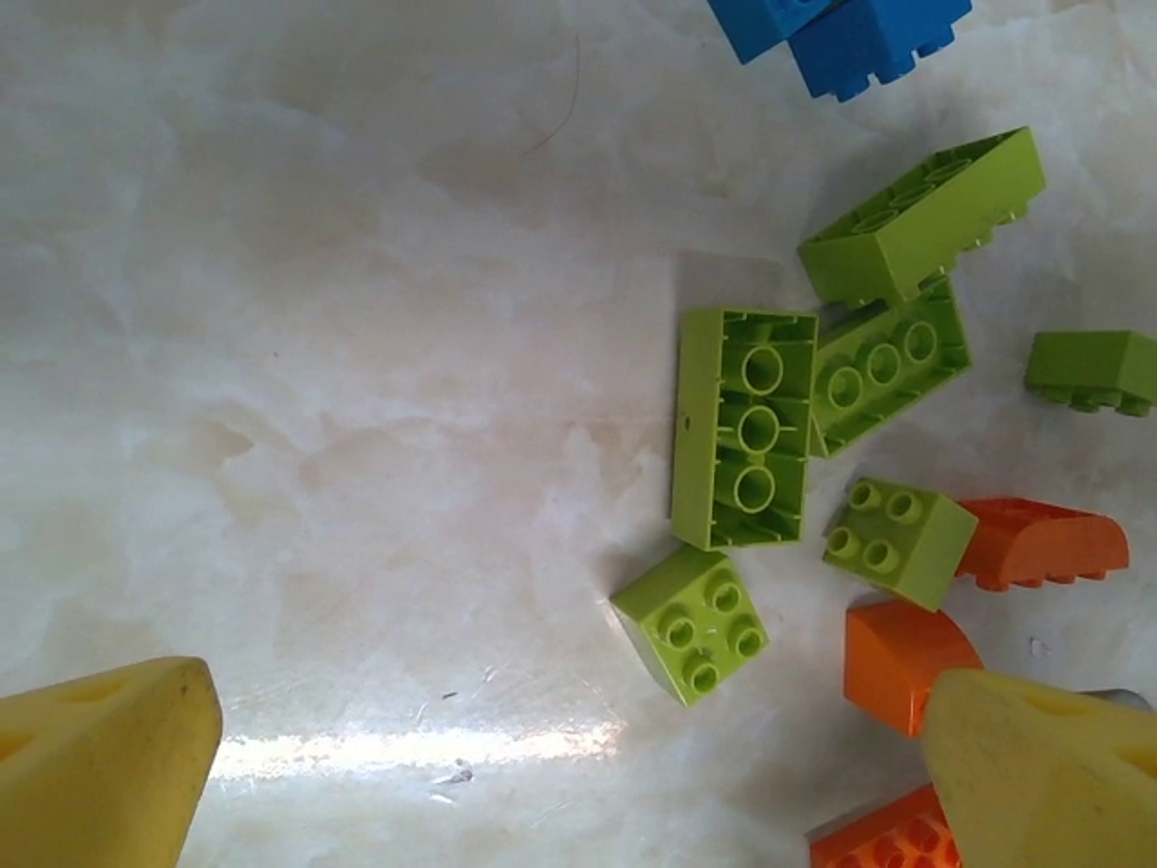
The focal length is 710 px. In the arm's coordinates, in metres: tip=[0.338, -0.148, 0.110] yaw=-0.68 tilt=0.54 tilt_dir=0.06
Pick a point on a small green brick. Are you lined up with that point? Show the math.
Small green brick: at (689, 615)
Going straight down, the gripper lands at: (419, 537)
Offset right in the image ≈ 0.068 m
Offset up in the image ≈ -0.024 m
Image right, in the arm's axes = (cos(yaw), sin(yaw)) = (cos(-0.68), sin(-0.68)) = (0.778, -0.629)
Image up, in the arm's axes = (-sin(yaw), cos(yaw)) = (0.629, 0.778)
Move = offset right × image right + offset up × image up = 0.068 × (0.778, -0.629) + (-0.024) × (0.629, 0.778) = (0.038, -0.061) m
New position = tip + move = (0.338, -0.148) + (0.038, -0.061) = (0.376, -0.209) m
Length of the move = √(0.038² + (-0.061)²) = 0.072 m
Lined up (within 0.02 m)? 0.072 ≥ 0.02, so no
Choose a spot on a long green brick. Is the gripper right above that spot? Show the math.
Long green brick: at (942, 208)
Going straight down, the gripper lands at: (419, 537)
Offset right in the image ≈ 0.135 m
Offset up in the image ≈ 0.087 m
Image right, in the arm's axes = (cos(yaw), sin(yaw)) = (cos(-0.68), sin(-0.68)) = (0.778, -0.629)
Image up, in the arm's axes = (-sin(yaw), cos(yaw)) = (0.629, 0.778)
Move = offset right × image right + offset up × image up = 0.135 × (0.778, -0.629) + 0.087 × (0.629, 0.778) = (0.160, -0.017) m
New position = tip + move = (0.338, -0.148) + (0.160, -0.017) = (0.498, -0.165) m
Length of the move = √(0.160² + (-0.017)²) = 0.161 m
Lined up (within 0.02 m)? 0.161 ≥ 0.02, so no
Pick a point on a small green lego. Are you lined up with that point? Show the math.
Small green lego: at (1091, 371)
Going straight down, the gripper lands at: (419, 537)
Offset right in the image ≈ 0.219 m
Offset up in the image ≈ 0.043 m
Image right, in the arm's axes = (cos(yaw), sin(yaw)) = (cos(-0.68), sin(-0.68)) = (0.778, -0.629)
Image up, in the arm's axes = (-sin(yaw), cos(yaw)) = (0.629, 0.778)
Move = offset right × image right + offset up × image up = 0.219 × (0.778, -0.629) + 0.043 × (0.629, 0.778) = (0.197, -0.104) m
New position = tip + move = (0.338, -0.148) + (0.197, -0.104) = (0.535, -0.252) m
Length of the move = √(0.197² + (-0.104)²) = 0.223 m
Lined up (within 0.02 m)? 0.223 ≥ 0.02, so no
